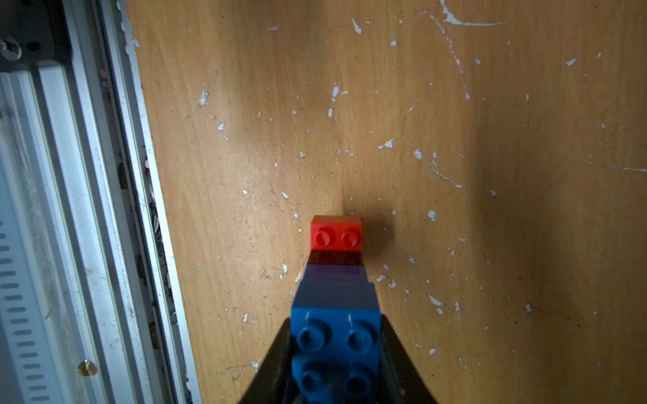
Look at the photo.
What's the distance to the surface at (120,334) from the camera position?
22 centimetres

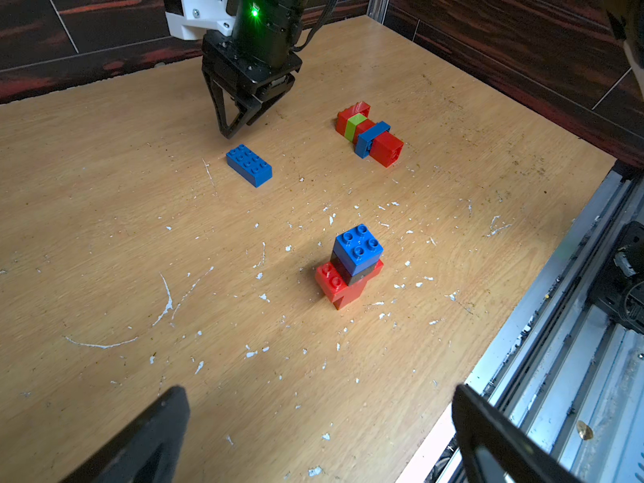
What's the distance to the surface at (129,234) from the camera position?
32 centimetres

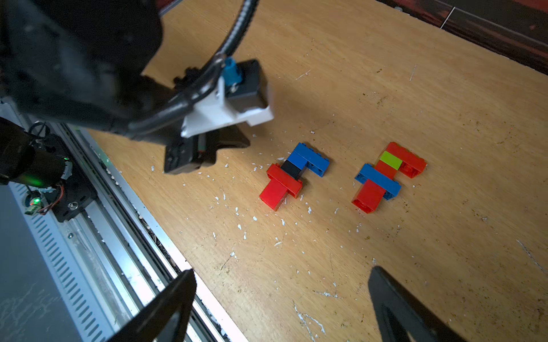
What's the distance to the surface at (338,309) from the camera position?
28 centimetres

